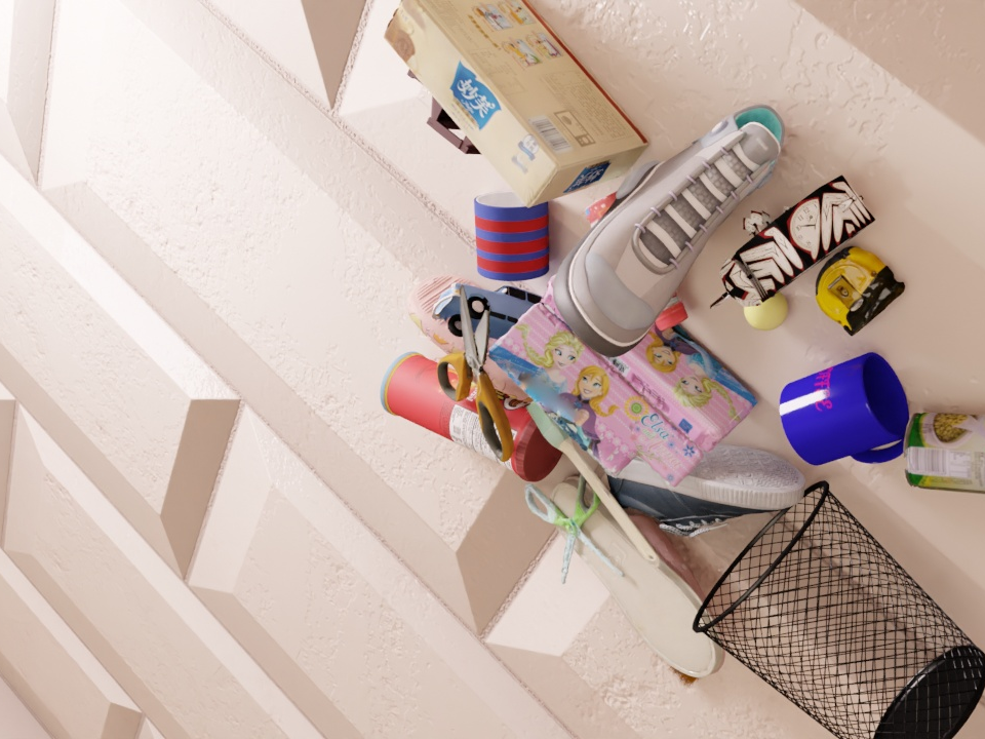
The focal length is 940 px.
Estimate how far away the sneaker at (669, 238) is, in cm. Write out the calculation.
Edge pixels: (762, 105), (580, 340)
Physical span parallel to the image plane ≈ 23.9 cm
Span in the image = sqrt((762 - 580)^2 + (340 - 105)^2) = 297 px
Depth = focal length * physical span / span in the image = 940 * 23.9 / 297 = 75.6 cm
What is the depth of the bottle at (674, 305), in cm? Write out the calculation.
Edge pixels: (597, 200), (675, 326)
Physical span parallel to the image plane ≈ 14.2 cm
Span in the image = sqrt((675 - 597)^2 + (326 - 200)^2) = 148 px
Depth = focal length * physical span / span in the image = 940 * 14.2 / 148 = 90.2 cm
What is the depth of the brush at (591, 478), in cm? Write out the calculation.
Edge pixels: (530, 404), (659, 562)
Physical span parallel to the image plane ≈ 21.3 cm
Span in the image = sqrt((659 - 530)^2 + (562 - 404)^2) = 204 px
Depth = focal length * physical span / span in the image = 940 * 21.3 / 204 = 98.1 cm
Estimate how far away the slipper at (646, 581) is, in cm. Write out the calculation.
Edge pixels: (560, 483), (714, 671)
Physical span parallel to the image plane ≈ 27.0 cm
Span in the image = sqrt((714 - 560)^2 + (671 - 483)^2) = 243 px
Depth = focal length * physical span / span in the image = 940 * 27.0 / 243 = 104.4 cm
